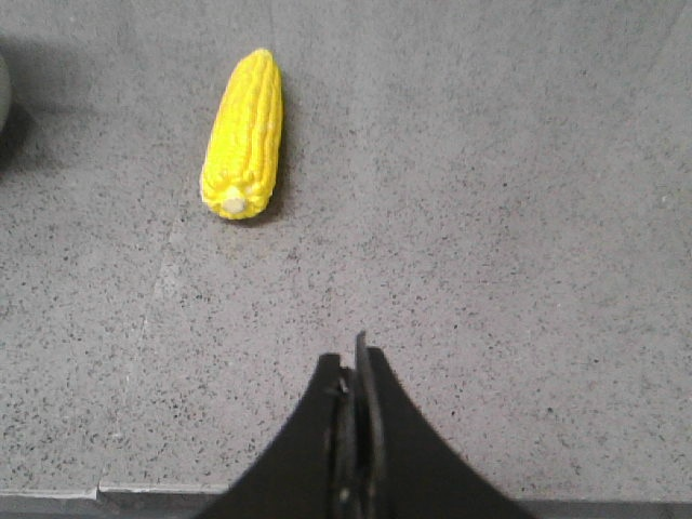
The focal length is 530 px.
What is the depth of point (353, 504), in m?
0.100
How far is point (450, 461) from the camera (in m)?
0.073
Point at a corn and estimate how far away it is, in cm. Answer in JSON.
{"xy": [243, 135], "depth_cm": 35.2}
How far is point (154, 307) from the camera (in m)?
0.327
